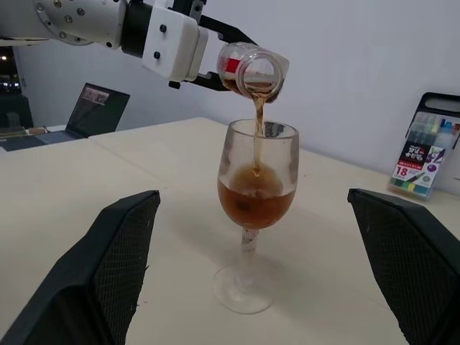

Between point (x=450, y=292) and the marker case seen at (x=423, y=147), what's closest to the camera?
point (x=450, y=292)
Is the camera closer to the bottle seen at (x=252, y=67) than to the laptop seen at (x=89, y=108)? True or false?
true
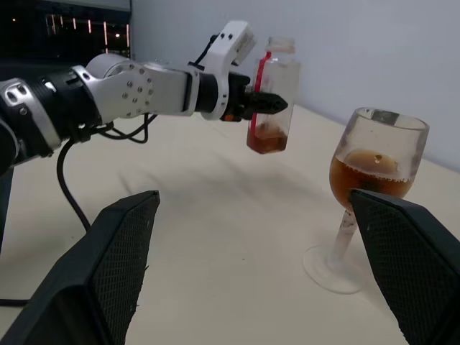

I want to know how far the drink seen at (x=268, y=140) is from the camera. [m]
around 0.407 m
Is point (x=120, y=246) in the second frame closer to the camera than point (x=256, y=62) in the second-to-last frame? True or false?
true
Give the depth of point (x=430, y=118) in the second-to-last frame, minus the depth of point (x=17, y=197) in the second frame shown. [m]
0.139 m
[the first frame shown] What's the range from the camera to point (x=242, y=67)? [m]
around 0.222 m
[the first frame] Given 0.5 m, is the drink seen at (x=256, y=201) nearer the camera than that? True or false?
true
